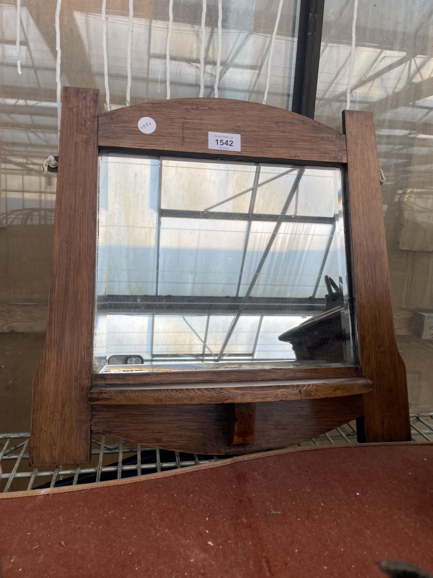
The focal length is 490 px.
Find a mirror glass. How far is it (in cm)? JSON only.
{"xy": [218, 266], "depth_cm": 74.5}
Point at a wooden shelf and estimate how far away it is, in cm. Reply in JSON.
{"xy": [229, 391], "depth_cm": 64.6}
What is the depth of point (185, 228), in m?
0.74
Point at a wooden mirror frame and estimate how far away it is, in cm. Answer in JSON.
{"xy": [215, 390], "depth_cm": 64.4}
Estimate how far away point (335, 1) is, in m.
0.97
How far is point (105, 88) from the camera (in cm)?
91.2
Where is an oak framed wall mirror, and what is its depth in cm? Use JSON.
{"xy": [215, 281], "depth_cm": 74.1}
